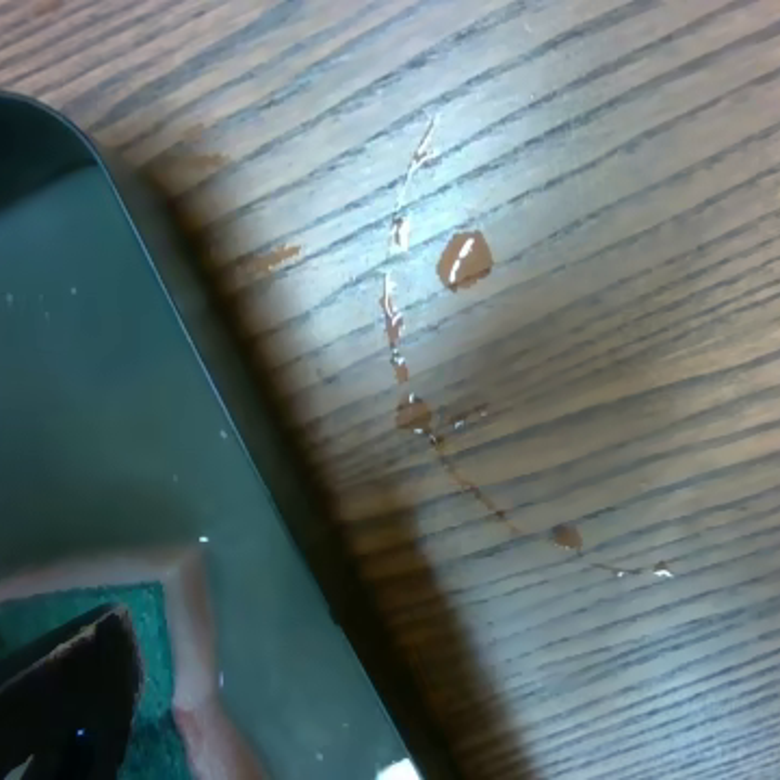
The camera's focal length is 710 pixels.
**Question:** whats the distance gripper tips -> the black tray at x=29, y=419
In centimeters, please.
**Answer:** 15.3

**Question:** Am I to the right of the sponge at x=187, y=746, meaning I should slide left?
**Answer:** Yes.

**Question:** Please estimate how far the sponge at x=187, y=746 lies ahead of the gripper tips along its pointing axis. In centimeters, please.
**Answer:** 6.2

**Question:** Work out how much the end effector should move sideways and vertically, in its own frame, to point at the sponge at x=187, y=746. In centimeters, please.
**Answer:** left: 7.9, then down: 9.9

